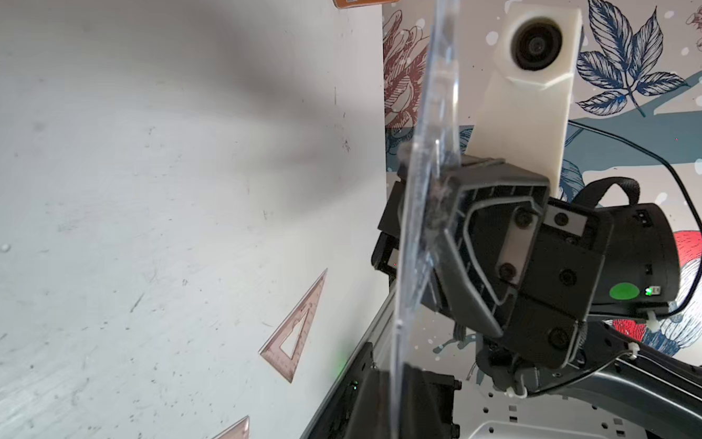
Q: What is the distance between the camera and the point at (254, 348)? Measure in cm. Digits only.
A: 31.6
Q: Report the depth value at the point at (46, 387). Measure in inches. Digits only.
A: 7.1
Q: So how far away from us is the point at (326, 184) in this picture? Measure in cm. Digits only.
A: 42.9
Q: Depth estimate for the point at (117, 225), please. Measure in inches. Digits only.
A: 8.0
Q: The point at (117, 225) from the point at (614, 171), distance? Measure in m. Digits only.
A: 0.721
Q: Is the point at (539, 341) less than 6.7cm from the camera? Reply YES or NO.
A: NO
